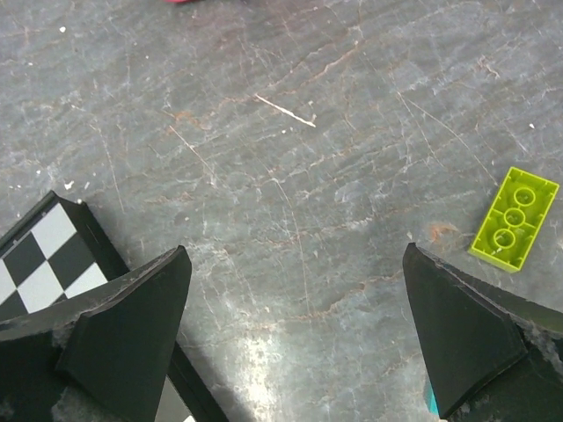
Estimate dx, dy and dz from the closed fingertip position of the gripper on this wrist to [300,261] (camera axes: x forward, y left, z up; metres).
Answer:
(0.151, -0.010, -0.023)

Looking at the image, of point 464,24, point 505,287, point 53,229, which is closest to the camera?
point 505,287

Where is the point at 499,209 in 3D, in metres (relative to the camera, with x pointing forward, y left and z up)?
(0.255, -0.151, 0.001)

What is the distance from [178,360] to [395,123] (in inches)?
10.03

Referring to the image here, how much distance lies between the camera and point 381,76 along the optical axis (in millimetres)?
321

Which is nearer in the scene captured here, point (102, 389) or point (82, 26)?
point (102, 389)

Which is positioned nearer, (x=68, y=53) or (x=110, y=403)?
(x=110, y=403)

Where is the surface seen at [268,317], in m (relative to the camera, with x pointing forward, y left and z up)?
(0.296, 0.009, -0.083)

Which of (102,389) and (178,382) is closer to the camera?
(102,389)

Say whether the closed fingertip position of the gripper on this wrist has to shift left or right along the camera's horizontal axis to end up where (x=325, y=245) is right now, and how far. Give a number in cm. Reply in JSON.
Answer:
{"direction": "right", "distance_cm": 3.0}

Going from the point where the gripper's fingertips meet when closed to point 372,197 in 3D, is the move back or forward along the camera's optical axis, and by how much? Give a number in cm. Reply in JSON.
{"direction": "forward", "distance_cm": 14.7}

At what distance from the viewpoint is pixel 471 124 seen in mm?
288

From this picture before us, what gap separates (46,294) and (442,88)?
364 mm

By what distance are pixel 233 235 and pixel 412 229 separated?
0.475 feet

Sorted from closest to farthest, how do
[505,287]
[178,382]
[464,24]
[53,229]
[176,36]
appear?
1. [505,287]
2. [178,382]
3. [464,24]
4. [53,229]
5. [176,36]

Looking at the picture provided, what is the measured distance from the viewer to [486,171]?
0.903ft

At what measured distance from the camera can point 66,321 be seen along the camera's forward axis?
0.080 meters

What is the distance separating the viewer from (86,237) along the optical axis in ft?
1.073

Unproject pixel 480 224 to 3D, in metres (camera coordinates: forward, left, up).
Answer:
(0.265, -0.144, -0.010)

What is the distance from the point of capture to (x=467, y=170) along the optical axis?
28.0 cm

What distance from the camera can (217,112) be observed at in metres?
0.361

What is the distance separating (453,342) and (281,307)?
0.673 feet

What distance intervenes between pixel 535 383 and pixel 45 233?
36.7cm

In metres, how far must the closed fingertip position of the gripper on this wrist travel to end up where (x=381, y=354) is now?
0.158

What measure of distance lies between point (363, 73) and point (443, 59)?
6.6cm

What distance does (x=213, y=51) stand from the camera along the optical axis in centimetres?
38.1

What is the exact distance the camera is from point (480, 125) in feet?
0.935
